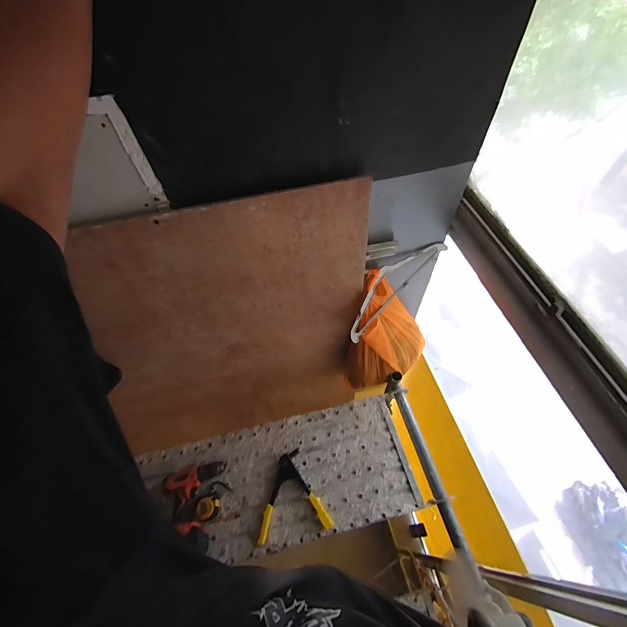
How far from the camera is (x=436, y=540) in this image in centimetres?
190.6

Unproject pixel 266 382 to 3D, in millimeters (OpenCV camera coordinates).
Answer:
(-199, 295, 1353)

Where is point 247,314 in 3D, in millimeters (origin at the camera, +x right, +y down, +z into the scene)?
(-204, 3, 982)

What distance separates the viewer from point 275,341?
1152 mm

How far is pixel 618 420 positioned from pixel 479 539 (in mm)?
944

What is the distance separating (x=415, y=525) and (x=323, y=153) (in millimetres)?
2276

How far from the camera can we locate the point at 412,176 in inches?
30.83

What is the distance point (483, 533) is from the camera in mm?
1225

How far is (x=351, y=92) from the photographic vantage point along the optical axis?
59.5 cm

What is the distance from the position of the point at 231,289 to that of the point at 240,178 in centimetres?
31.5

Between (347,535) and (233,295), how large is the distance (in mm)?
2278

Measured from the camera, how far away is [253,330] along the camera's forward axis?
1.053 m

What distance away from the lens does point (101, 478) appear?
246 millimetres

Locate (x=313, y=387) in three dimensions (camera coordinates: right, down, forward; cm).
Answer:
(-0.1, 33.7, 145.2)

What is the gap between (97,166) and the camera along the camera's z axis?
22.27 inches

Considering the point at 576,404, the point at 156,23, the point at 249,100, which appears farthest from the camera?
the point at 576,404

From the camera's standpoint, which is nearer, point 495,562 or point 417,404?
point 495,562

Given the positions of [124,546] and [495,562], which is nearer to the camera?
[124,546]

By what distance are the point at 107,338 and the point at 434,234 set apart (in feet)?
3.194

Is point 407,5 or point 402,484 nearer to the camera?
point 407,5

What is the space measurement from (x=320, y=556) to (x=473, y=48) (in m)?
2.889

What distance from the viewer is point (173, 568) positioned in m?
0.253

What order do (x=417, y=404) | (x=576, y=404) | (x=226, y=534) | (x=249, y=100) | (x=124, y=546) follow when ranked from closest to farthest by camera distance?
(x=124, y=546)
(x=249, y=100)
(x=576, y=404)
(x=226, y=534)
(x=417, y=404)
